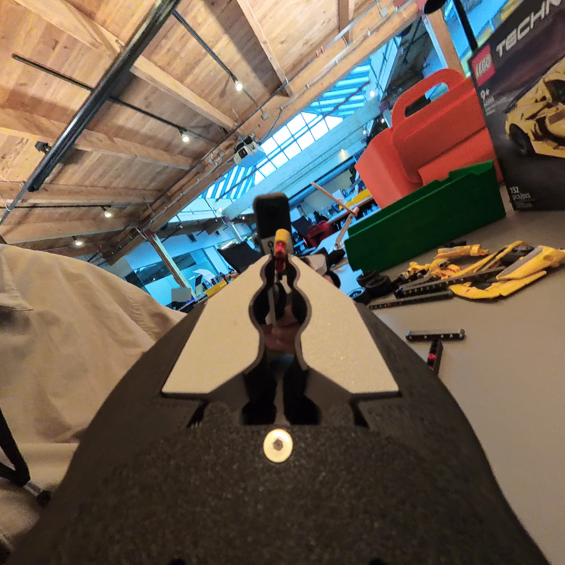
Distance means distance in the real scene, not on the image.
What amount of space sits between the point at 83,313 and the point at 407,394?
0.42 meters

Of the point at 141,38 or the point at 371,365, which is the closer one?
the point at 371,365

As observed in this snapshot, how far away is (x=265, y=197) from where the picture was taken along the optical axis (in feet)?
0.94

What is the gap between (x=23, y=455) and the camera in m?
0.23

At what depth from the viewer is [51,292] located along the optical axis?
1.059 ft

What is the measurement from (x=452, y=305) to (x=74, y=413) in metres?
0.47

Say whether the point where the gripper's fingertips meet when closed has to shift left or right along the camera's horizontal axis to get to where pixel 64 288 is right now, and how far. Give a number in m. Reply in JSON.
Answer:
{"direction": "left", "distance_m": 0.310}

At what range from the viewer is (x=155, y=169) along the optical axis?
15.278ft

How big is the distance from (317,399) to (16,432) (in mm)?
346

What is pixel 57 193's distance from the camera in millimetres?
3593

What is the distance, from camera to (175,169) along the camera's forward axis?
16.194 ft

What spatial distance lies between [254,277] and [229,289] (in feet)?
0.04

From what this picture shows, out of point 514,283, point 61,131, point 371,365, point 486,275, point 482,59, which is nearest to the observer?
point 371,365

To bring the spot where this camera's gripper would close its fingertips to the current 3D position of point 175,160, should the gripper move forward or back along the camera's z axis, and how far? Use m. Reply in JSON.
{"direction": "forward", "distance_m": 4.380}

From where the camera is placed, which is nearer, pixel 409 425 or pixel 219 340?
pixel 409 425

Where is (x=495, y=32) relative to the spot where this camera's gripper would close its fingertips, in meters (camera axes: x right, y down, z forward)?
(0.286, -0.320, 0.165)

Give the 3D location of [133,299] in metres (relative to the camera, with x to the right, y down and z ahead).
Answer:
(-0.260, 0.030, 0.414)

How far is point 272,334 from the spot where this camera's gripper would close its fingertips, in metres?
0.14

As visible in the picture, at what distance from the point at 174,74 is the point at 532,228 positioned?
4293mm

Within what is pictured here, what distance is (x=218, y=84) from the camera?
3714mm

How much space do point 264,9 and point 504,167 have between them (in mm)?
4233

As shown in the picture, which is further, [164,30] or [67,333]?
[164,30]

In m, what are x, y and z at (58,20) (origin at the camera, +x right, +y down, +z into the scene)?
(-1.768, -2.067, 1.870)

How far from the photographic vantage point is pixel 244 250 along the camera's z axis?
1.57m

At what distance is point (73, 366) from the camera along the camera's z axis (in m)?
0.30

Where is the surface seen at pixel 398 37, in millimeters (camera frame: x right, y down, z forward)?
(2339, -4954, 4787)

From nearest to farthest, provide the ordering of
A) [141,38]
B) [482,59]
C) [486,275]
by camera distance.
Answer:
[486,275] < [482,59] < [141,38]
